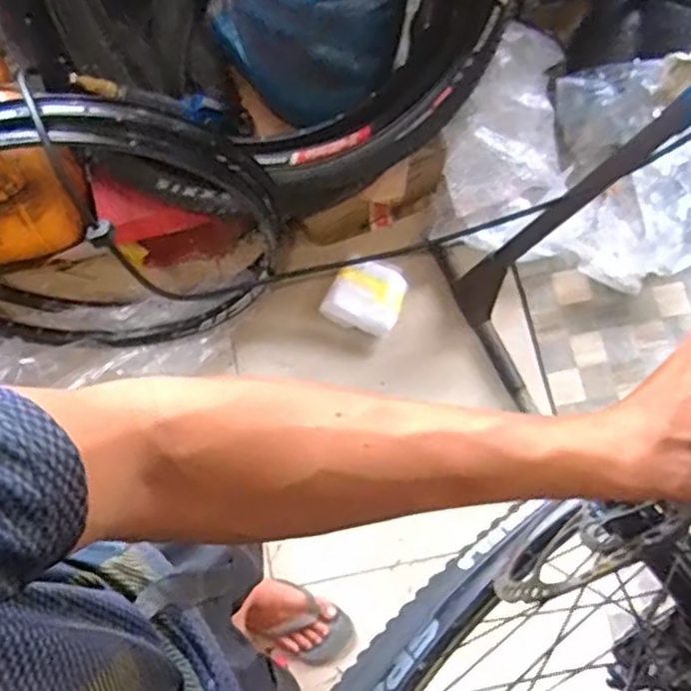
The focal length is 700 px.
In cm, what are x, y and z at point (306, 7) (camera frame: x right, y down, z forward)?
(-5.8, -49.6, 103.2)

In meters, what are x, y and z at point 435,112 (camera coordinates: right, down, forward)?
(0.134, -0.347, 1.047)

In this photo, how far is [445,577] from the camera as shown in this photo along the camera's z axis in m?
0.72

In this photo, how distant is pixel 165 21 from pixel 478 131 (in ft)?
2.02

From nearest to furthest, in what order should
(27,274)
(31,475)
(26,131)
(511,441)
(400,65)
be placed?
(31,475) → (511,441) → (26,131) → (400,65) → (27,274)

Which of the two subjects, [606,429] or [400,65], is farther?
[400,65]

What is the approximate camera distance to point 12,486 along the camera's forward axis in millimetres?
226

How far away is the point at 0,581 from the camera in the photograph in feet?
0.76

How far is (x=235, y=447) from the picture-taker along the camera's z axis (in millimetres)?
310

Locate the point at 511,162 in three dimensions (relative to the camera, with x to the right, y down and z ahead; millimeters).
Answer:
(326, -360, 1381)

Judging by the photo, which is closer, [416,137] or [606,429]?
[606,429]

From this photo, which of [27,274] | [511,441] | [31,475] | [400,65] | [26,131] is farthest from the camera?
[27,274]

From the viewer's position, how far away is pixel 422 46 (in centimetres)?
104.7

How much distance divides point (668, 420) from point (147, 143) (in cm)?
82.4

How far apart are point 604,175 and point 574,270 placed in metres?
0.36

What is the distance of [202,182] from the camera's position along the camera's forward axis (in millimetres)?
1196

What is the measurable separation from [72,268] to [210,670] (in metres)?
1.08

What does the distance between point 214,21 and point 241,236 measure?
15.44 inches

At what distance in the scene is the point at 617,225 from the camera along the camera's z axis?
4.769 feet

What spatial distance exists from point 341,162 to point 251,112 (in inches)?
8.99

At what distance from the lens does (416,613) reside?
681 millimetres

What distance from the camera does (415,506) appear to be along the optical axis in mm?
345

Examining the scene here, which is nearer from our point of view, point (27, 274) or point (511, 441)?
point (511, 441)
